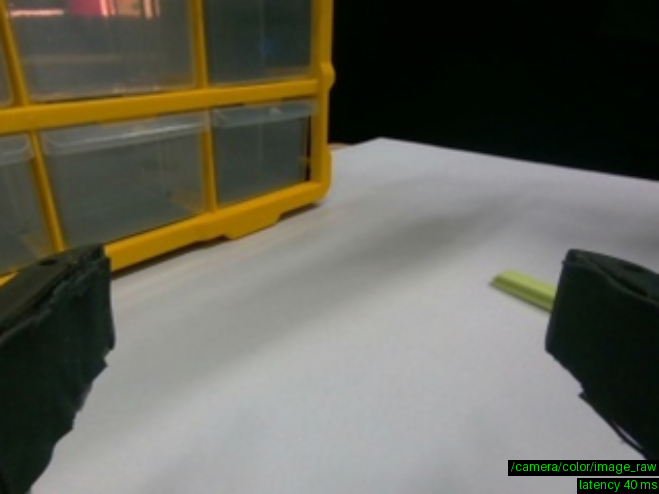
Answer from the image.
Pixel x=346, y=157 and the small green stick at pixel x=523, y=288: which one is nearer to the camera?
The small green stick at pixel x=523, y=288

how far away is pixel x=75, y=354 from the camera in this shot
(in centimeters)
Approximately 7.4 centimeters

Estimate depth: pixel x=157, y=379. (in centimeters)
Approximately 21.6 centimeters

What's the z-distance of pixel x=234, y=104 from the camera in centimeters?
Approximately 34.0 centimeters

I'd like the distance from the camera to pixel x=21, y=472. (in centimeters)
Approximately 6.0 centimeters

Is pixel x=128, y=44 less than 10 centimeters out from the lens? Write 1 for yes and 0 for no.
0

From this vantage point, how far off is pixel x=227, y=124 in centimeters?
Approximately 33.5 centimeters

